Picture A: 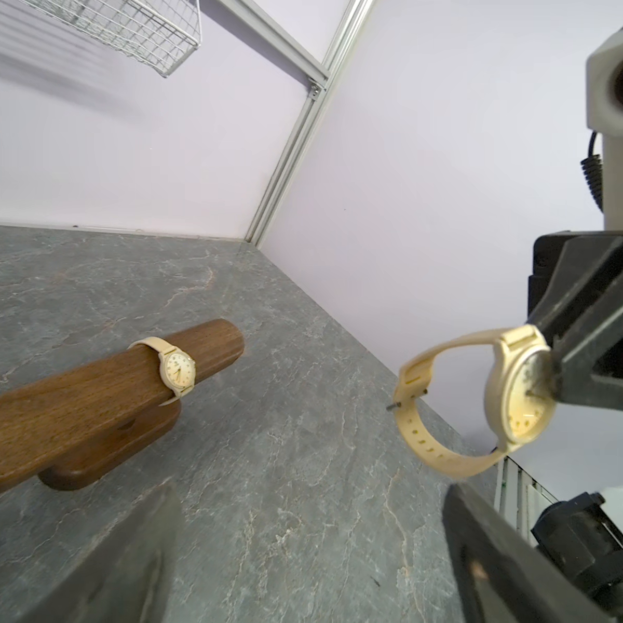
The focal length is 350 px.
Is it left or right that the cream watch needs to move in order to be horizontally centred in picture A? right
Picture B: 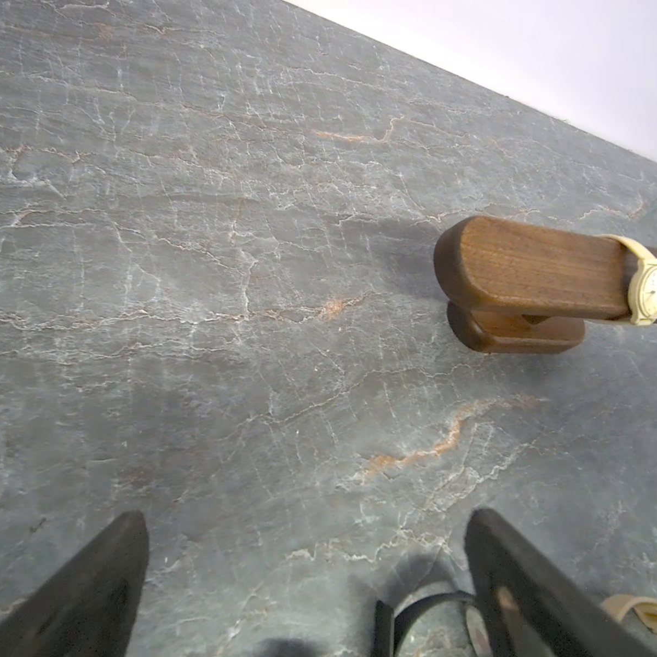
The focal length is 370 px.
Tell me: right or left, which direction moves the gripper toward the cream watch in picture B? right
